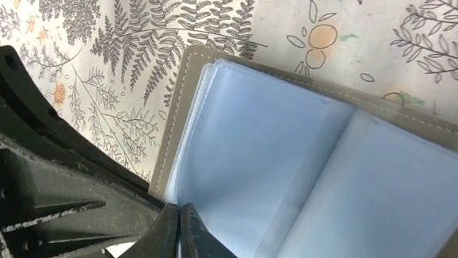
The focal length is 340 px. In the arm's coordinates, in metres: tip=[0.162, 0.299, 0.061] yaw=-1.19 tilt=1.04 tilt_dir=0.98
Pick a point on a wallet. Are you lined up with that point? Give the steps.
Wallet: at (330, 180)
Spot straight below the gripper: (246, 196)
Gap right in the image ≈ 0.053 m
Gap up in the image ≈ 0.014 m
Image right, in the arm's axes = (cos(yaw), sin(yaw)) = (cos(-1.19), sin(-1.19)) = (0.372, -0.928)
Image up, in the arm's axes = (-sin(yaw), cos(yaw)) = (0.928, 0.372)
Move = gap right × image right + gap up × image up = 0.053 × (0.372, -0.928) + 0.014 × (0.928, 0.372) = (0.033, -0.044) m
Target = tip + move = (0.162, 0.299) + (0.033, -0.044) = (0.195, 0.255) m
Distance to move = √(0.033² + (-0.044)²) = 0.055 m
Lined up (within 0.02 m)? 0.055 ≥ 0.02, so no
